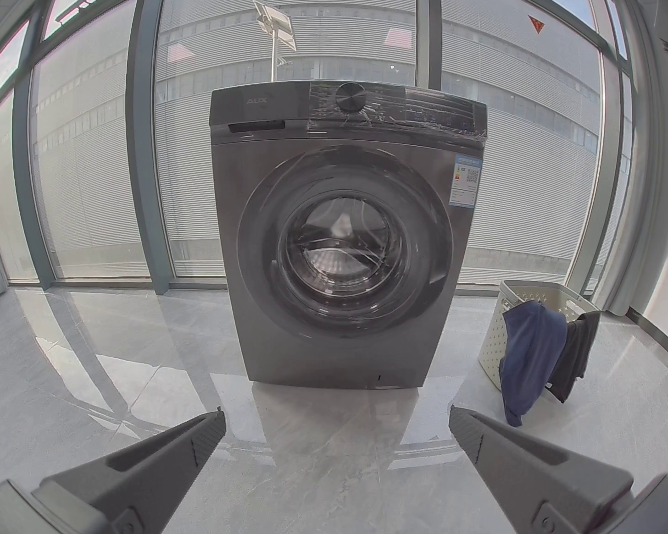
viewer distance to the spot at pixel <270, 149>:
46.4 centimeters
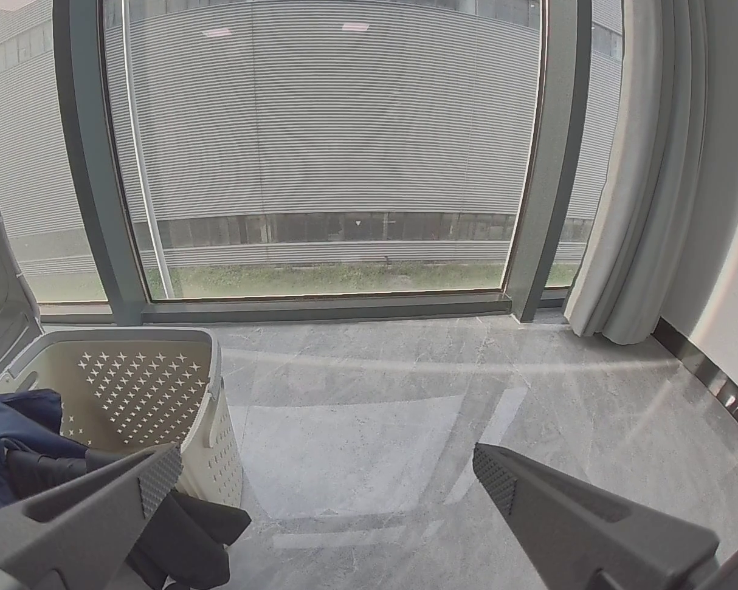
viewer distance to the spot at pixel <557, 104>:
87.4 centimeters
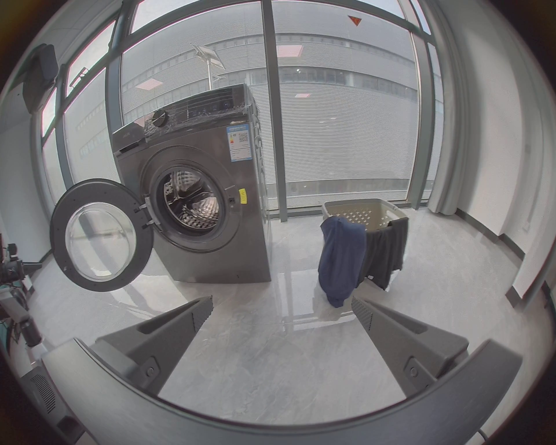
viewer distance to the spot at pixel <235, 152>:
44.0 centimeters
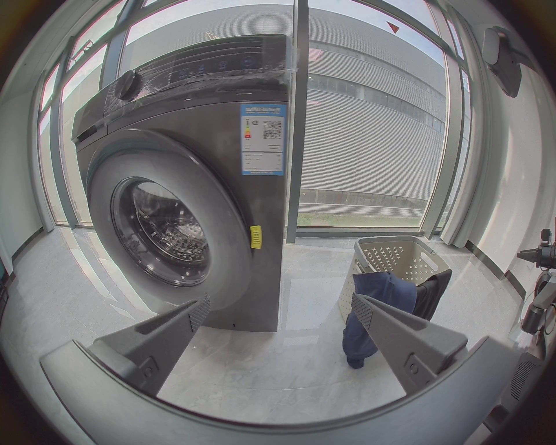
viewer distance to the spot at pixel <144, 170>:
20.7 centimeters
